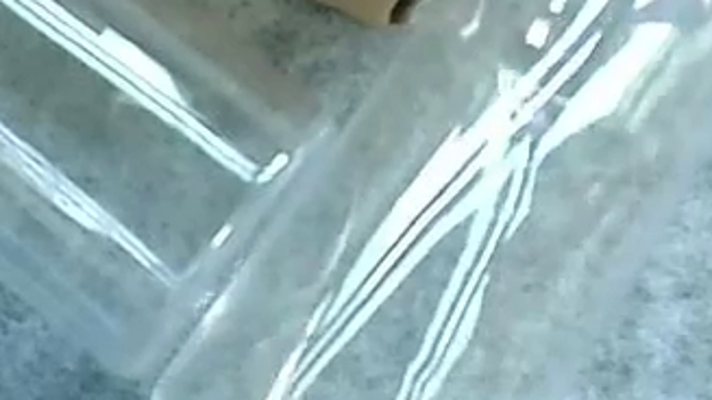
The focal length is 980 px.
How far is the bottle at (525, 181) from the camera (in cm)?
15.2
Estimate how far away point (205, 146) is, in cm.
14.6
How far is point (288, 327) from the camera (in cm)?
14.3
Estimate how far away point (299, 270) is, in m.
0.14
